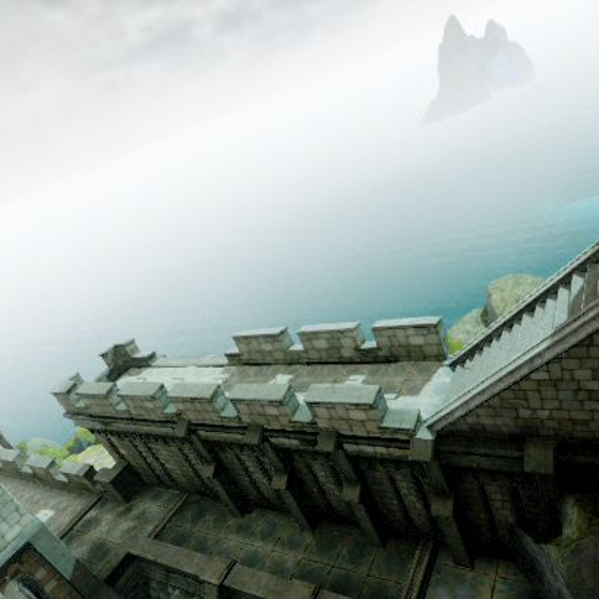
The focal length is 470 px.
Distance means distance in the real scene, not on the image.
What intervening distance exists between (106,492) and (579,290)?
2210cm

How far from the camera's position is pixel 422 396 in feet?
43.0

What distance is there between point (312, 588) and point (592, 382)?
10017 mm

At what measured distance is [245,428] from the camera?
15209 millimetres

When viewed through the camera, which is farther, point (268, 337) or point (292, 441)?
point (268, 337)

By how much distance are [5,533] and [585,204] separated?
84.3 meters

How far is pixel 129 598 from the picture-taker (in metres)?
17.8

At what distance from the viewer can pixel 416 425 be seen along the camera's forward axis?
1158 cm

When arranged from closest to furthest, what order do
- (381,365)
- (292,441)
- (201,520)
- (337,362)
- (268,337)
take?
(292,441) → (381,365) → (337,362) → (268,337) → (201,520)

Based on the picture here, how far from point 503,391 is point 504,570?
6544 mm

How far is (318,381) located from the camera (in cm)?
1599

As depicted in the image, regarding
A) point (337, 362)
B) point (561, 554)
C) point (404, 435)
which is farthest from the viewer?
point (337, 362)

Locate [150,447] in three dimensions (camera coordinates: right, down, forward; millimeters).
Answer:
(-6265, 6398, 20378)

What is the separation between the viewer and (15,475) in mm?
28946

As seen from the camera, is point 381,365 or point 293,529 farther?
point 293,529

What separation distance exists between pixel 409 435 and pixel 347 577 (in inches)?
236

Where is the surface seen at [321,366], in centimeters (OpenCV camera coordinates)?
(86, 250, 1685)

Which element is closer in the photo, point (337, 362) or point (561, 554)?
point (561, 554)

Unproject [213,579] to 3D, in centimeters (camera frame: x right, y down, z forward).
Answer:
(-279, 927, 1526)

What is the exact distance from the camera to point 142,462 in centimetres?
2171

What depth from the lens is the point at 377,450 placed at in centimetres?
1259

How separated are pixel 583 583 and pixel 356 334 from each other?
358 inches

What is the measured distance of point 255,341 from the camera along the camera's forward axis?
1828cm
